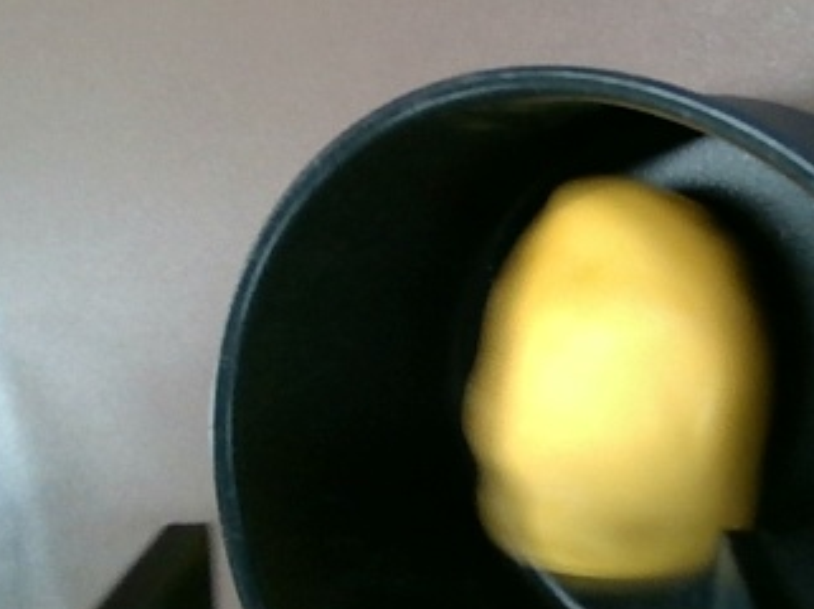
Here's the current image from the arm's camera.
Give your best guess for how wide the yellow potato @ (x=620, y=379) is. Use cm.
6.7 centimeters
